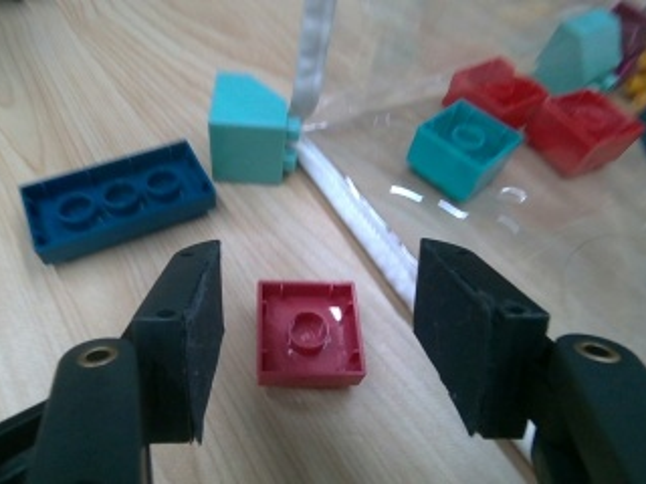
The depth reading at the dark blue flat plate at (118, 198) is 15.9 centimetres.
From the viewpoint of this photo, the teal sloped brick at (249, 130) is 16.0 centimetres away.
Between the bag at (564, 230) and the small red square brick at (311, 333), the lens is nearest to the small red square brick.
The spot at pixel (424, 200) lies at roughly 19.1 centimetres from the camera.
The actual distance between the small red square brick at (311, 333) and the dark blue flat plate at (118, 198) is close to 8.9 centimetres.
